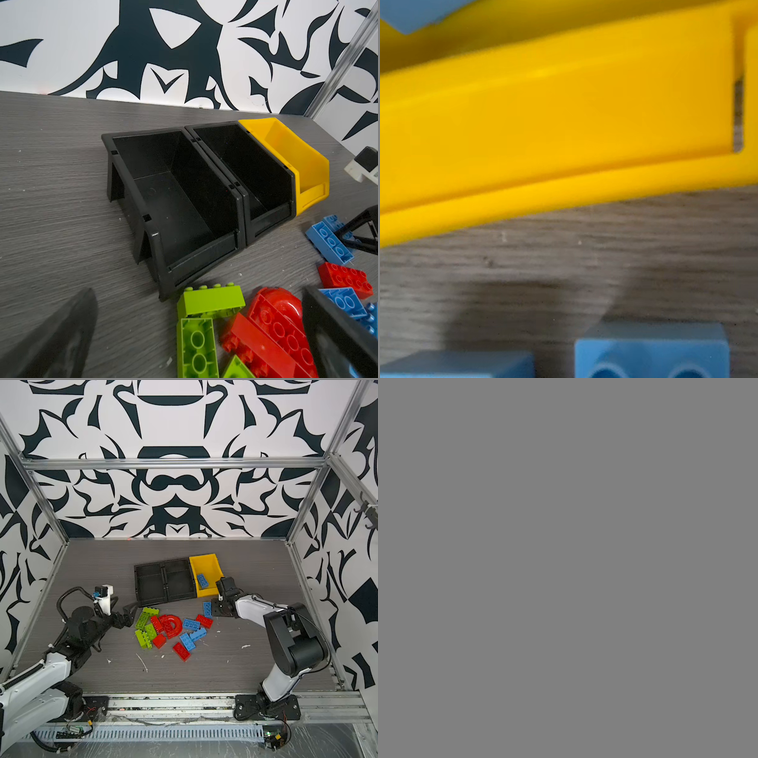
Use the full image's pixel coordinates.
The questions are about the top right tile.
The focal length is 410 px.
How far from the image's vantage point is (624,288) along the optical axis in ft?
0.33

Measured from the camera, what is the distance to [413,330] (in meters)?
0.12

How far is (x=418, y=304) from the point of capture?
0.394 feet

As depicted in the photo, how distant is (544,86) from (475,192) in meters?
0.02

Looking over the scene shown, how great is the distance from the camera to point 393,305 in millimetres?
123

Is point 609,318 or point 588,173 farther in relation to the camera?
point 609,318

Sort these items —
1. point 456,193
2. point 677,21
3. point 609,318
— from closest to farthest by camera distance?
1. point 677,21
2. point 456,193
3. point 609,318

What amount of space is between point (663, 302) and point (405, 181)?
0.06 m

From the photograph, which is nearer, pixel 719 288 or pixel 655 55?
pixel 655 55

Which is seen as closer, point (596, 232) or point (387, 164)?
point (387, 164)

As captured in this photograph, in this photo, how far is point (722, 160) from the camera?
6.4 centimetres

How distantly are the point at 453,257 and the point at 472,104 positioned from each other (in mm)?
59

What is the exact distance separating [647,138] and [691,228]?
0.126 ft

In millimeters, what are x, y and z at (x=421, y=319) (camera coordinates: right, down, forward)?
(-39, 34, 119)

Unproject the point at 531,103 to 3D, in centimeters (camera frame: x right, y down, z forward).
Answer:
(-0.5, -1.2, 6.7)

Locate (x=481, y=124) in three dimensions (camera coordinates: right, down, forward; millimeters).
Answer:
(-13, -9, 70)

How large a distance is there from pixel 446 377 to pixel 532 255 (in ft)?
0.11

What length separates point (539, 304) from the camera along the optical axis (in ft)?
0.35

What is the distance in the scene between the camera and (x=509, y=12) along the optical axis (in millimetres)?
114

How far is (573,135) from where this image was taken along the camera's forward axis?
0.223 ft

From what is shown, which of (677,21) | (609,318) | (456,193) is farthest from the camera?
(609,318)

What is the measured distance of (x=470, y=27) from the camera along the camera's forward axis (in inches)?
4.60
